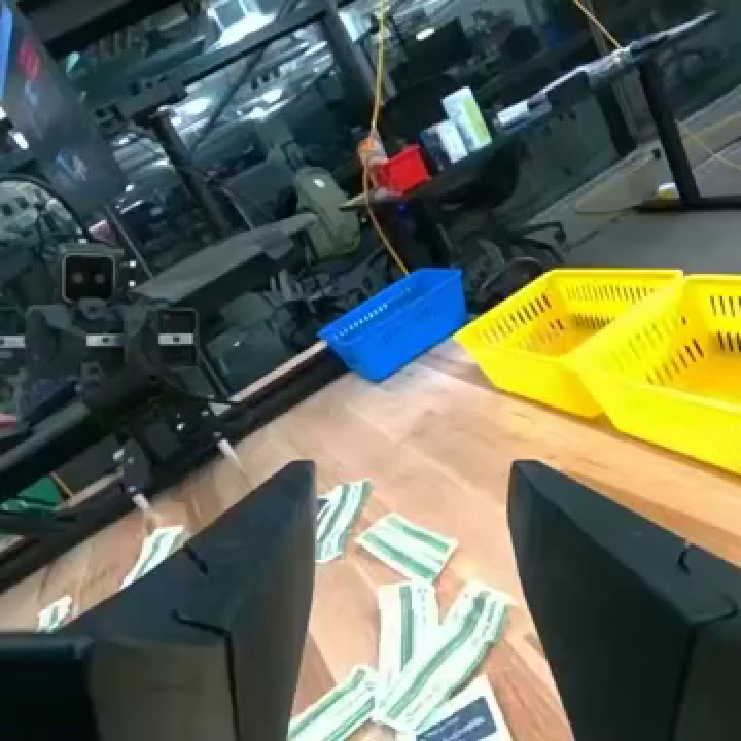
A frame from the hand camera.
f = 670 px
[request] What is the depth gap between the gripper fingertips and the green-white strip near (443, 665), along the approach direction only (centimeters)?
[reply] 15.4 centimeters
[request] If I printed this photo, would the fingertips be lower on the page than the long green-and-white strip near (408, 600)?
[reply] no
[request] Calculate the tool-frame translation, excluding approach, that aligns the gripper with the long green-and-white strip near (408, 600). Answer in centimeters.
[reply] right: 1.7 centimeters, down: 19.6 centimeters
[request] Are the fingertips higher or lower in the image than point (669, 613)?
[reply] higher
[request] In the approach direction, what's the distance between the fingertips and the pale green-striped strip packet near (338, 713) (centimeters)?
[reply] 15.1 centimeters
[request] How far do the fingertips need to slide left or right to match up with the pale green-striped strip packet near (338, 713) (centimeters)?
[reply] left: 2.1 centimeters
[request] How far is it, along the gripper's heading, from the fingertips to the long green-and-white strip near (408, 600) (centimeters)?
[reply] 20.9 centimeters
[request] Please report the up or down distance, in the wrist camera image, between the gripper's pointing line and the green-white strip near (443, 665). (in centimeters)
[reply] down: 19.0 centimeters
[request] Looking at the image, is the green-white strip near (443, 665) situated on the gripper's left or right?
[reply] right
